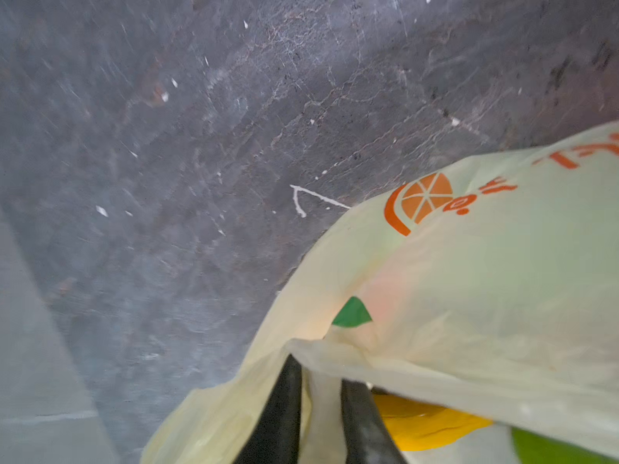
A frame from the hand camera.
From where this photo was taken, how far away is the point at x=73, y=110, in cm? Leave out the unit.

24.5

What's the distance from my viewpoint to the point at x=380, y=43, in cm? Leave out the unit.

16.0

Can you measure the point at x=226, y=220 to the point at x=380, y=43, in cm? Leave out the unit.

16.7

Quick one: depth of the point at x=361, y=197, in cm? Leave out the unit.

18.5

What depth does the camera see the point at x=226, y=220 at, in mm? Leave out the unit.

224

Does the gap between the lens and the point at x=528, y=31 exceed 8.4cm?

yep

